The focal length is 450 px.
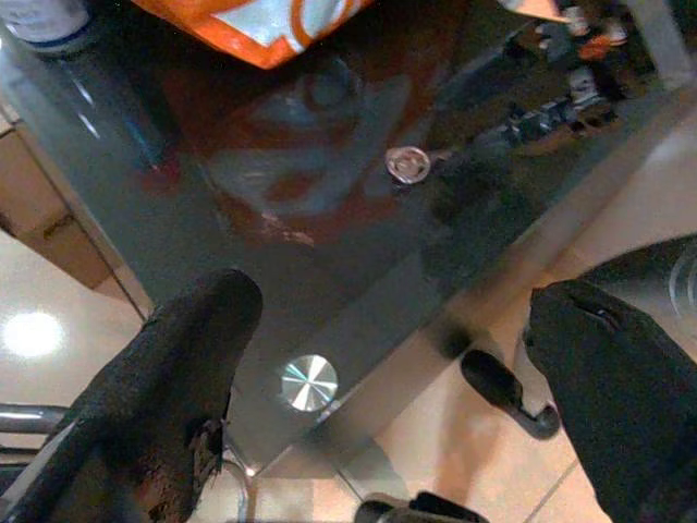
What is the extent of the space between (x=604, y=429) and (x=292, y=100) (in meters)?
0.305

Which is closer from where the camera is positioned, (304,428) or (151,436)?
(151,436)

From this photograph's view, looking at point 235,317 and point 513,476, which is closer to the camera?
point 235,317

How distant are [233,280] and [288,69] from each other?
0.952 feet

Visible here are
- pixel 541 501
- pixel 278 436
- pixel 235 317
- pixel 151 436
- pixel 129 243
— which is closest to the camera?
pixel 151 436

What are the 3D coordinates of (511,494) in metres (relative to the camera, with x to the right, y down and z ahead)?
(0.260, 0.357, 0.695)

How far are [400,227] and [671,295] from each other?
0.205 m

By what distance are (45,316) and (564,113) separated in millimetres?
949

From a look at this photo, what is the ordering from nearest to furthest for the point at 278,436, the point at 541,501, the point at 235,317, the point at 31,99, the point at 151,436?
the point at 151,436, the point at 235,317, the point at 278,436, the point at 31,99, the point at 541,501

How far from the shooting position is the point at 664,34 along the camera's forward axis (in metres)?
0.131

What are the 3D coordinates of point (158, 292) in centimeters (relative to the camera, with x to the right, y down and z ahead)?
(-11.6, 1.5, 27.0)

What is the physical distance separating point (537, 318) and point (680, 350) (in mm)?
31

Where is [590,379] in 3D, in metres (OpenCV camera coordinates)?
(0.044, 0.020, 0.078)

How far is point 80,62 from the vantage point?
352 mm

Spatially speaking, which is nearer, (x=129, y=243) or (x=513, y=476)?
(x=129, y=243)

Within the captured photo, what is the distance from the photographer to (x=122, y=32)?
0.361 m

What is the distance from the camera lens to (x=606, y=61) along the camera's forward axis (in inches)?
5.93

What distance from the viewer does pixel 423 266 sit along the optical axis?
271 mm

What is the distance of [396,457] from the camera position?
0.719 m

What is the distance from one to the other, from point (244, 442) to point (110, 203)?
0.186m

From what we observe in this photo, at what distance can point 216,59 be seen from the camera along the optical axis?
343mm

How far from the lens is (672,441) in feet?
0.200

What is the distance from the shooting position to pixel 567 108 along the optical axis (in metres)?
0.184
